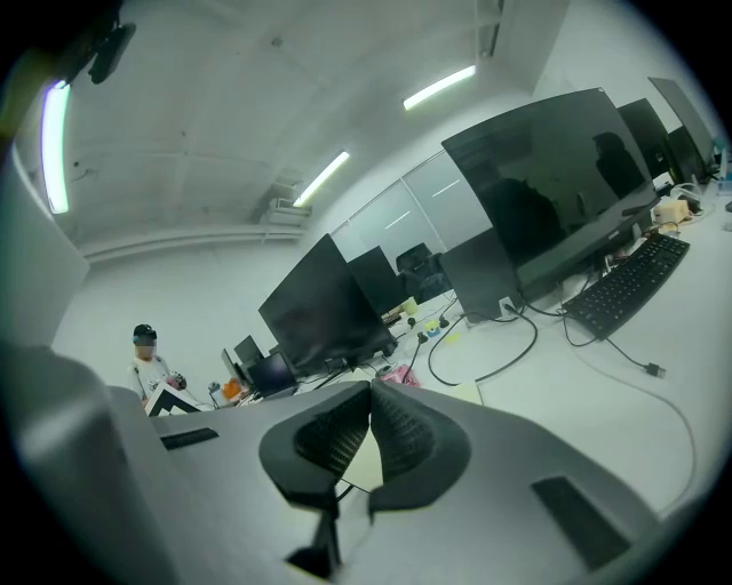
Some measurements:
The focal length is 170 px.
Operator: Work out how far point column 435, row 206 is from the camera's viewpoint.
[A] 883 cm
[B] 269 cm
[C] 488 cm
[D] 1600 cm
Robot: [B]
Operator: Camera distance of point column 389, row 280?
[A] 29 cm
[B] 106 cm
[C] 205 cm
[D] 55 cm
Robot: [B]
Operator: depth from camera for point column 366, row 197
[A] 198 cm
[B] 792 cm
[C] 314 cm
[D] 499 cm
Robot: [C]
